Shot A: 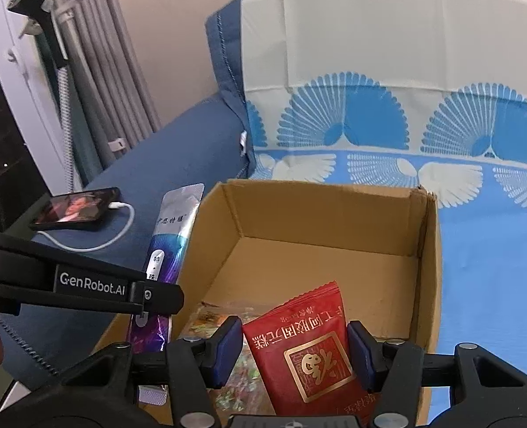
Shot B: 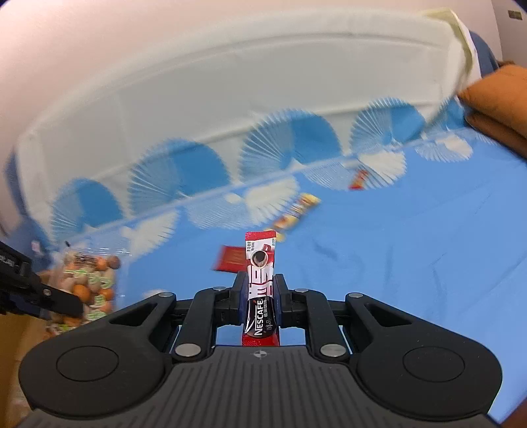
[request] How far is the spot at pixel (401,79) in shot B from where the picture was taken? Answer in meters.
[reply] 0.540
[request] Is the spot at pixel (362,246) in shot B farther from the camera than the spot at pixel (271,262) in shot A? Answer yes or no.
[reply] No.
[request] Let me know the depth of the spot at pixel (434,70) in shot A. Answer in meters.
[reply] 0.513
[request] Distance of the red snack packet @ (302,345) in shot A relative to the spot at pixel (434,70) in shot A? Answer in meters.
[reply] 0.586
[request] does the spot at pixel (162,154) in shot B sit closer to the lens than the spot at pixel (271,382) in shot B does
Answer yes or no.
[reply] No.
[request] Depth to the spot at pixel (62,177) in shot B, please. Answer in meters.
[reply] 0.516
